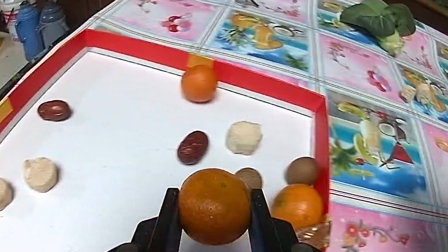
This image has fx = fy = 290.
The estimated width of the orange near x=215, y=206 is 27 mm.
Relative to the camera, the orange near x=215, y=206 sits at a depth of 98 mm.
